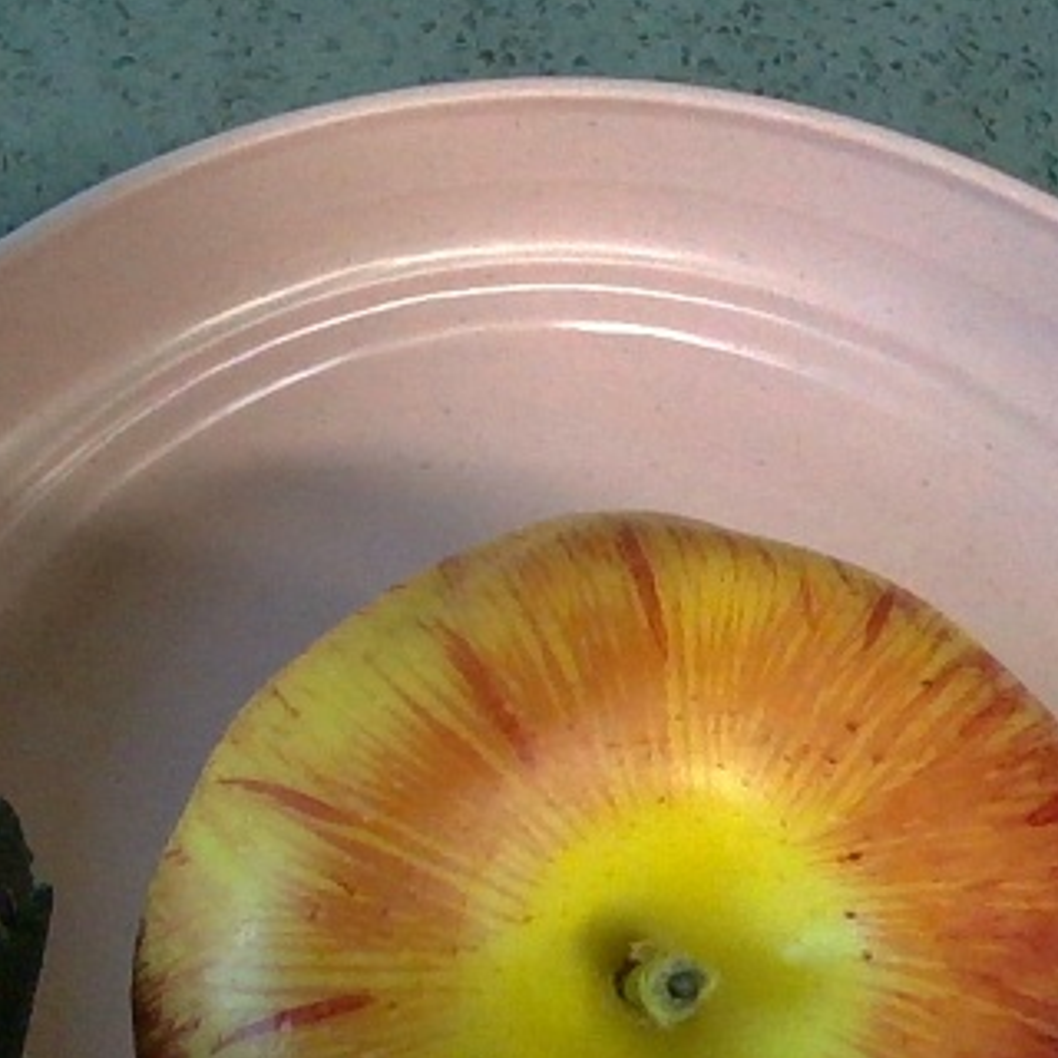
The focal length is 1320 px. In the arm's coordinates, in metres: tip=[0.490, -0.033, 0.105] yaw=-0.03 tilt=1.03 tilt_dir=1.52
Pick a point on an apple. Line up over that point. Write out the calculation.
Apple: pixel (669, 970)
Spot straight below the gripper: (557, 819)
Error right in the picture ≈ 0.002 m
Error up in the picture ≈ -0.016 m
Picture right, in the arm's axes = (cos(yaw), sin(yaw)) = (cos(-0.03), sin(-0.03)) = (1.000, -0.030)
Picture up, in the arm's axes = (-sin(yaw), cos(yaw)) = (0.030, 1.000)
Move = error right * picture right + error up * picture up = 0.002 * (1.000, -0.030) + (-0.016) * (0.030, 1.000) = (0.002, -0.016) m
Target = tip + move = (0.490, -0.033) + (0.002, -0.016) = (0.492, -0.049) m
Length of the move = sqrt(0.002^2 + (-0.016)^2) = 0.016 m
Already lined up (within 0.02 m)? 0.016 < 0.02, so yes
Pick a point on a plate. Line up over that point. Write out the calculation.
Plate: pixel (381, 358)
Spot straight below the gripper: (557, 819)
Error right in the picture ≈ -0.015 m
Error up in the picture ≈ 0.066 m
Picture right, in the arm's axes = (cos(yaw), sin(yaw)) = (cos(-0.03), sin(-0.03)) = (1.000, -0.030)
Picture up, in the arm's axes = (-sin(yaw), cos(yaw)) = (0.030, 1.000)
Move = error right * picture right + error up * picture up = -0.015 * (1.000, -0.030) + 0.066 * (0.030, 1.000) = (-0.013, 0.066) m
Target = tip + move = (0.490, -0.033) + (-0.013, 0.066) = (0.477, 0.033) m
Length of the move = sqrt((-0.013)^2 + 0.066^2) = 0.067 m
Already lined up (within 0.02 m)? 0.067 >= 0.02, so no
